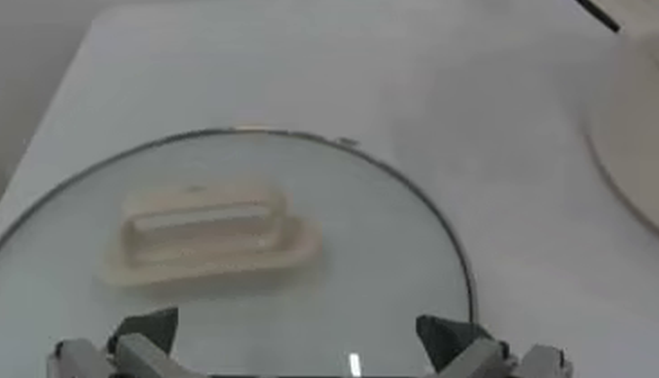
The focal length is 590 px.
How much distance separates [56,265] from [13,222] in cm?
5.9

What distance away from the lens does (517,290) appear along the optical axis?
341mm

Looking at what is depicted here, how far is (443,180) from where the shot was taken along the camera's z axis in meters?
0.410

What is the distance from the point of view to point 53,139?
442mm

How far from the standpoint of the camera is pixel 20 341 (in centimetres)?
29.7

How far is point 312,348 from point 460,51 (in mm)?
339

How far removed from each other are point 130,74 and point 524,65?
0.344 meters

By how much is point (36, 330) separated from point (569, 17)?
1.778ft

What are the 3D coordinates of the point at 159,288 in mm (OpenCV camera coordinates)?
(-96, 56, 324)

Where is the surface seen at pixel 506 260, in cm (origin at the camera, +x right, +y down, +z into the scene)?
(10.2, 4.1, 35.7)

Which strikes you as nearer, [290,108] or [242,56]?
[290,108]

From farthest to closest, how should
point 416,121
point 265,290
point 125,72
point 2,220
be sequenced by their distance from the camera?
point 125,72 → point 416,121 → point 2,220 → point 265,290

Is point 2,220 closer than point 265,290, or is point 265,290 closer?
point 265,290

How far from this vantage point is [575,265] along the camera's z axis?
35.5 cm

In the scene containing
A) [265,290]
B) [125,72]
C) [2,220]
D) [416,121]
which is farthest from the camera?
[125,72]

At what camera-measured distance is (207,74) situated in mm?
513

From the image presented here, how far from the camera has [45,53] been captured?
645 millimetres

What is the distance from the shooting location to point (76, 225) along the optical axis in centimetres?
36.3

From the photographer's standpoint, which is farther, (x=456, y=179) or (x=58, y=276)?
(x=456, y=179)

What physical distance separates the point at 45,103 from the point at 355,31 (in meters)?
0.387

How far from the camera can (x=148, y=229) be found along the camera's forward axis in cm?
29.7

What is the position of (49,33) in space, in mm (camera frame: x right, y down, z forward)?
(-314, -175, 632)

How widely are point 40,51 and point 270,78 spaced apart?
1.030 ft
